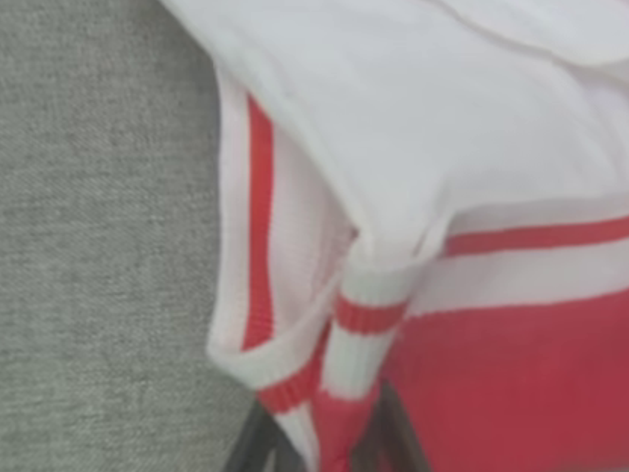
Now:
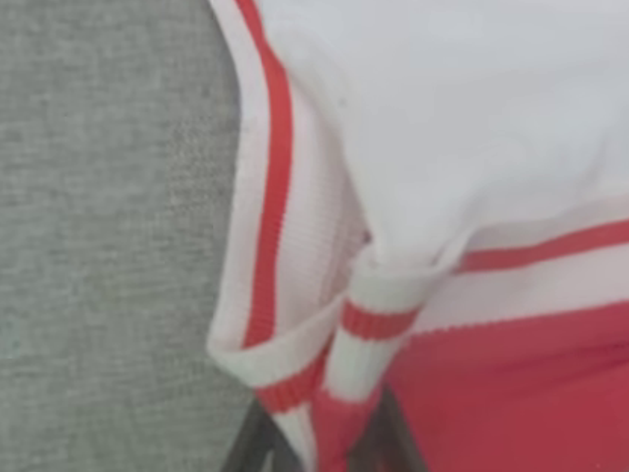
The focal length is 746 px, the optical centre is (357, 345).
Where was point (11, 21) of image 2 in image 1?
[85, 434]
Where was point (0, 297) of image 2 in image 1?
out of view
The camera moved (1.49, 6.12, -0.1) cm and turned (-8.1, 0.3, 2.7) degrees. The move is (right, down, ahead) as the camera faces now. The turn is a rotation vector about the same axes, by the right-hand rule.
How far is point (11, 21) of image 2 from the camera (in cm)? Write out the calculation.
In image 1: (85, 434)
Lens distortion: small
Corrected for the turn = (85, 434) rotated by (8.1, -0.3, -2.7) degrees = (85, 341)
Parallax in y = 341 - 21 = 320 px
Pixels from centre = 341 - 345 = -4 px
Depth = (focal length * move down - pixels from centre * move ahead) / parallax = (746 * 6.12 - (-4) * (-0.1)) / 320 = (4565.52 - 0.4) / 320 = 4565.12 / 320 = 14.3 cm
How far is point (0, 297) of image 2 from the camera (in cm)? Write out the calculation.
In image 1: out of view, so can't triangulate
Depth: about 13.4 cm
